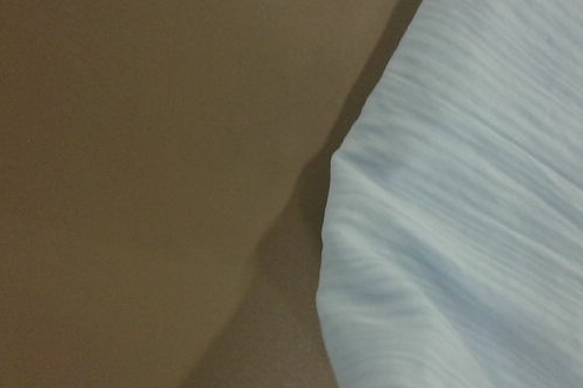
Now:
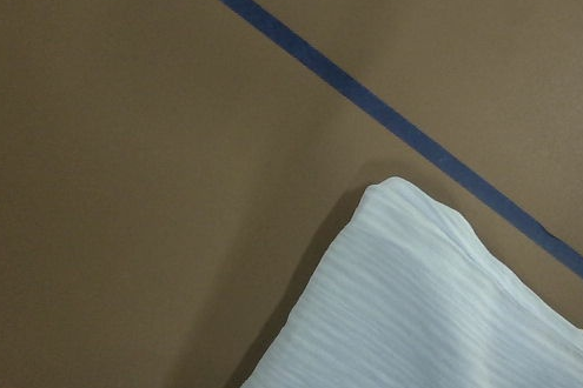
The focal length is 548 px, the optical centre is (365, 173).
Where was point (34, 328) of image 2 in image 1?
out of view
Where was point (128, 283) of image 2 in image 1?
out of view
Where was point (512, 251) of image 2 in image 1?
out of view
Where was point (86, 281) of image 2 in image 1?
out of view
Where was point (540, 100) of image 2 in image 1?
out of view
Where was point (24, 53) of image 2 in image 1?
out of view
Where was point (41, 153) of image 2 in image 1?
out of view
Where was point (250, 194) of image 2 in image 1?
out of view
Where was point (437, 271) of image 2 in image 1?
out of view
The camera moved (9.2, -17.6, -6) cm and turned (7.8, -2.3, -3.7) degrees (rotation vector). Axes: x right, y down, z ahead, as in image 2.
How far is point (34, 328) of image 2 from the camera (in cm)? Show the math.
Match in image 1: out of view, so can't triangulate
Depth ≈ 25.0 cm
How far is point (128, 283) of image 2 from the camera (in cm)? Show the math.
Match in image 1: out of view, so can't triangulate
Depth ≈ 25.7 cm
